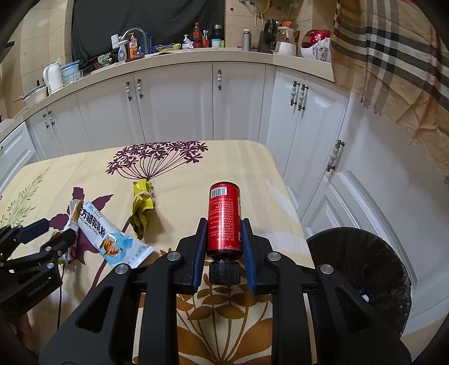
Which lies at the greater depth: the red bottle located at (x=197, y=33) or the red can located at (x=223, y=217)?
The red bottle
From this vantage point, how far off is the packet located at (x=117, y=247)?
12.0 cm
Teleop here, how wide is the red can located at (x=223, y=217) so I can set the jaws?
2.1 cm
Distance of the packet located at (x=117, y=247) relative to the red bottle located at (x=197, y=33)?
155.7 cm
